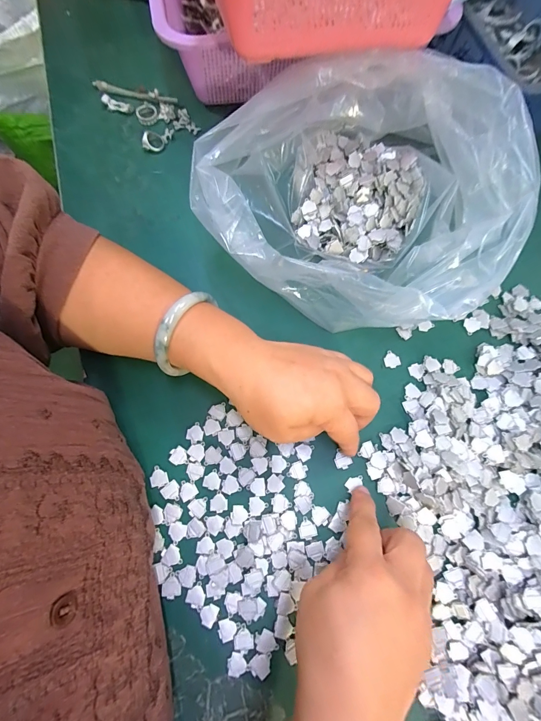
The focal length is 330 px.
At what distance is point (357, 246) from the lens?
1.006 ft

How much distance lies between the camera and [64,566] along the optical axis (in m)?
0.159

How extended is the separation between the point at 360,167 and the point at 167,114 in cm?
23.1

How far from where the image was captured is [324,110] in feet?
1.016

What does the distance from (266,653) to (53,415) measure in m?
0.221

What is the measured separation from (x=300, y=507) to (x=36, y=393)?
0.201 meters

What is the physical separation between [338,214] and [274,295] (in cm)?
9.7

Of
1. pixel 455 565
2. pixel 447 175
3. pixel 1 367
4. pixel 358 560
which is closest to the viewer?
pixel 1 367

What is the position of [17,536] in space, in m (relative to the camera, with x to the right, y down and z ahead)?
(-0.115, 0.080, 0.146)

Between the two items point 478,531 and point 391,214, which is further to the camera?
point 391,214

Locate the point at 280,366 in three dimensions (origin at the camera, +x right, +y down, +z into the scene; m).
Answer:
(0.006, 0.004, 0.223)

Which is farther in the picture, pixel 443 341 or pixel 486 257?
pixel 443 341

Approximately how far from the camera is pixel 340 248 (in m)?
0.308

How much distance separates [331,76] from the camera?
0.952 feet

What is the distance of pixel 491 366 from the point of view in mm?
299

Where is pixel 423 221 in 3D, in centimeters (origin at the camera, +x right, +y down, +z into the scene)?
(14.1, -12.9, 30.7)

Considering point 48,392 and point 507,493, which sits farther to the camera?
point 507,493

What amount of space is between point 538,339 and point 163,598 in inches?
15.05

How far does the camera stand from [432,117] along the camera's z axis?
0.987ft

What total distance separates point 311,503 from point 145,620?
13.5 cm

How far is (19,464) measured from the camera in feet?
0.499

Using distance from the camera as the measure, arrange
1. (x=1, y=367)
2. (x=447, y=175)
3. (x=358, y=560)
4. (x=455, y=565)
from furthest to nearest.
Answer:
(x=447, y=175) → (x=455, y=565) → (x=358, y=560) → (x=1, y=367)

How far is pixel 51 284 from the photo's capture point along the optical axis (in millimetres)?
226
